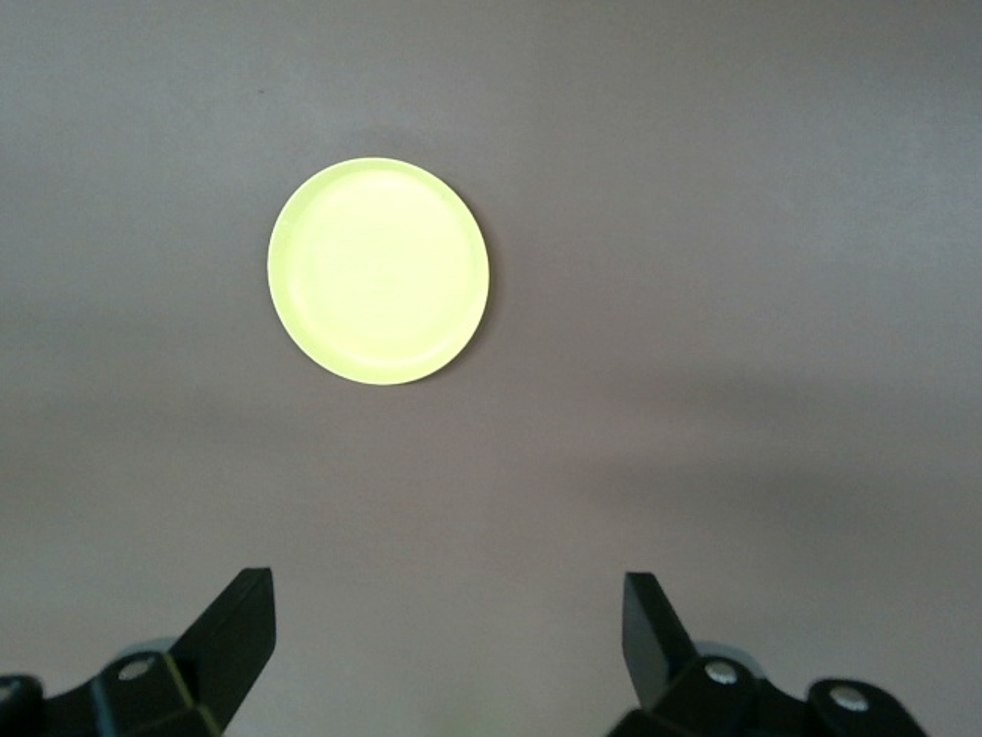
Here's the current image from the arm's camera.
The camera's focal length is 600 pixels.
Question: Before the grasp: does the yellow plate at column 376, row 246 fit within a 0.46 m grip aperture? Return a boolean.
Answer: true

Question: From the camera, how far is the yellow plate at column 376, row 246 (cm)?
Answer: 49.8 cm from the camera.

